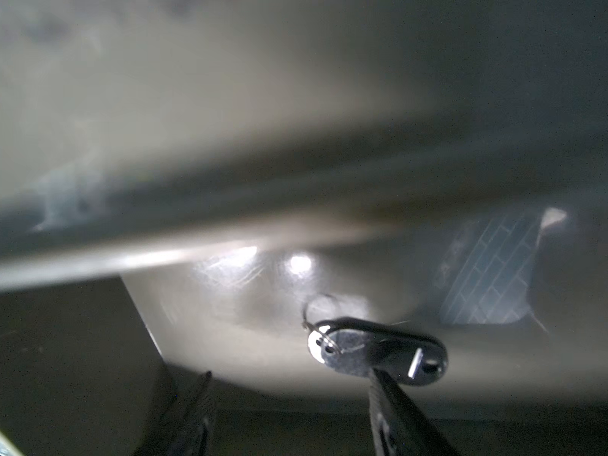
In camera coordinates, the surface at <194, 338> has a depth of 126 millimetres.
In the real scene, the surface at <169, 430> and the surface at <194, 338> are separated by 66 millimetres, point to point.
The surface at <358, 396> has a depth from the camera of 132 millimetres.
